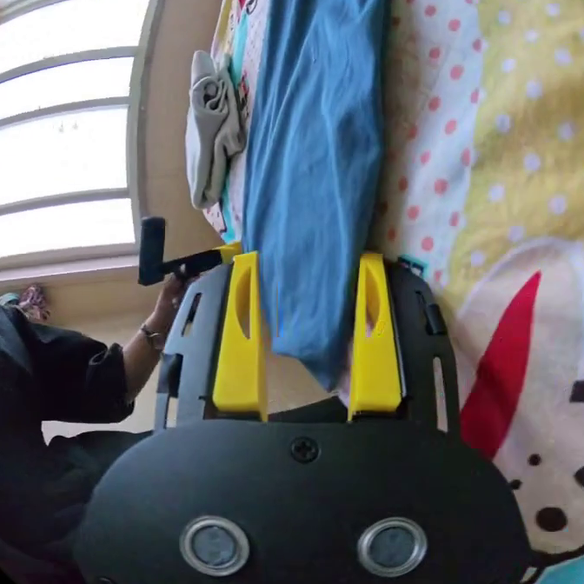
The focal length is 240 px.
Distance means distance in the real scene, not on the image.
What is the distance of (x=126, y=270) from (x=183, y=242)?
14.62 inches

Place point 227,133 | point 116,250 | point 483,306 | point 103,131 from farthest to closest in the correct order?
point 116,250 > point 103,131 > point 227,133 > point 483,306

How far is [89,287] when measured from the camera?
1.108m

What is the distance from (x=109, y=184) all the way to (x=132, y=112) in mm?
429

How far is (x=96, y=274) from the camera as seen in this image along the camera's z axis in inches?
43.54

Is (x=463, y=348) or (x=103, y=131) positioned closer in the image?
(x=463, y=348)

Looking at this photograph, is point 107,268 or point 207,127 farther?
point 107,268

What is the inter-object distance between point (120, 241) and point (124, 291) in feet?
0.995

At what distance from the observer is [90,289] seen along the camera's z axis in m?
1.121

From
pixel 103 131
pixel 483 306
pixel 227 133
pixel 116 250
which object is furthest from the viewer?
pixel 116 250

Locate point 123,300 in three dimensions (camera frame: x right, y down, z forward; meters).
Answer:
(-1.001, 0.074, 1.260)

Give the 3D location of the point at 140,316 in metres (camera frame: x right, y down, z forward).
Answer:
(-0.952, 0.176, 1.369)

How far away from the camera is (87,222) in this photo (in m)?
1.090

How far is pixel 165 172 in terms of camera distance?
103.4cm

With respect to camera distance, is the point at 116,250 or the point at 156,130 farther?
the point at 116,250

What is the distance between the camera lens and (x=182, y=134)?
959mm

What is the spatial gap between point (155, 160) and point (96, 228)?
580mm

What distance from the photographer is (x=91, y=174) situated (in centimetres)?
97.5

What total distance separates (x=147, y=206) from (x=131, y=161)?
251 millimetres

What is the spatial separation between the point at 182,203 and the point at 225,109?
0.933 metres

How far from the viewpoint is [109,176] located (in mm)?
1030

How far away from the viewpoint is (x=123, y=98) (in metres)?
0.787

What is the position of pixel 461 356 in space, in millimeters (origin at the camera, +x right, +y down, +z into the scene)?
(85, 35, 103)
